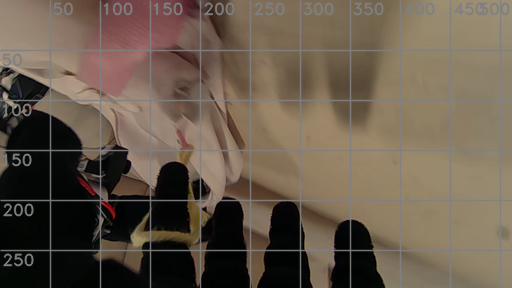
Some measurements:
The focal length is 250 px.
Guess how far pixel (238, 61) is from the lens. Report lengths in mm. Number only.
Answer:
171
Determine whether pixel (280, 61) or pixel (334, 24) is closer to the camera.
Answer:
pixel (334, 24)
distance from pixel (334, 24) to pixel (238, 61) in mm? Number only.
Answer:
76
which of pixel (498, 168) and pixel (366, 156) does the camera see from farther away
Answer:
pixel (366, 156)
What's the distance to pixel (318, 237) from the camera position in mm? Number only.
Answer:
476
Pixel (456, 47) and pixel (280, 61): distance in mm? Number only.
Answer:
80
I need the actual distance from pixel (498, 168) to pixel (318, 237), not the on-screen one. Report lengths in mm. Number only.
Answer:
363
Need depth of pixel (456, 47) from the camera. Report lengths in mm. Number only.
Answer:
98
